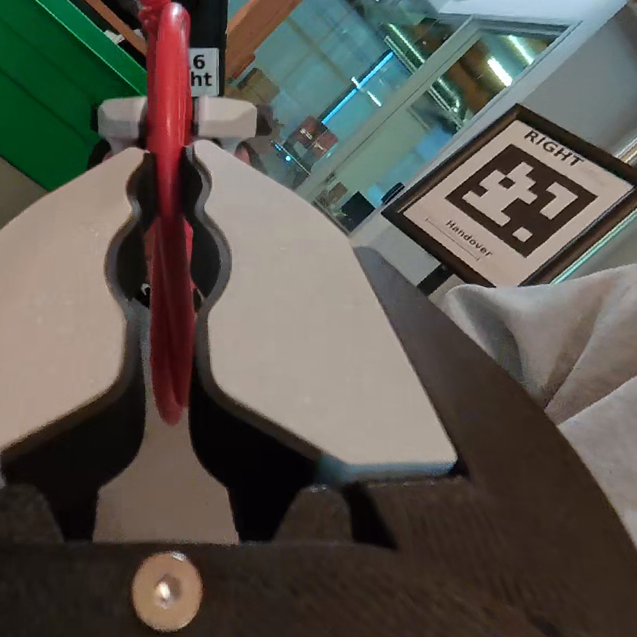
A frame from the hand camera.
Tell me the distance between the camera and the spot at x=460, y=31.
1. 2.16 m 2. 4.03 m
2
Tell me the distance between the camera and the spot at x=370, y=135.
1. 4.19 m 2. 2.21 m
1
Tell me the distance between the camera and the spot at x=628, y=138.
1. 6.88 m 2. 3.42 m 3. 1.70 m
2
